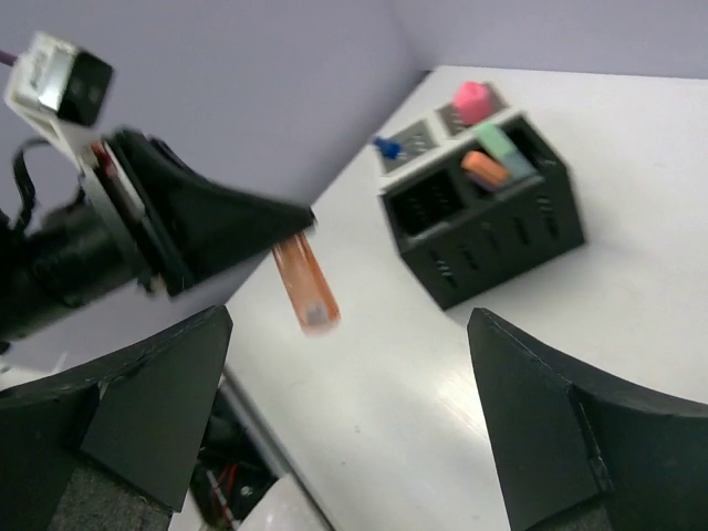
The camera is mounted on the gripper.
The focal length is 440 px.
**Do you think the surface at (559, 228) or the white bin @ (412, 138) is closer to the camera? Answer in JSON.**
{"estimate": "surface at (559, 228)"}

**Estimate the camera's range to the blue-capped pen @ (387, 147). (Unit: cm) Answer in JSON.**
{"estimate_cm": 58.0}

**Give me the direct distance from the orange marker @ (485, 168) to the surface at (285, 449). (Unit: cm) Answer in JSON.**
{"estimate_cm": 41.8}

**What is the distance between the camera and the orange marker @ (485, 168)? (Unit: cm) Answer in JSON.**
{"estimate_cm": 47.2}

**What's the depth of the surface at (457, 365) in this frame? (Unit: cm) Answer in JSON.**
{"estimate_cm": 49.6}

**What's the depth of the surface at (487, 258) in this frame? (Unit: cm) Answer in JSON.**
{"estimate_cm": 48.5}

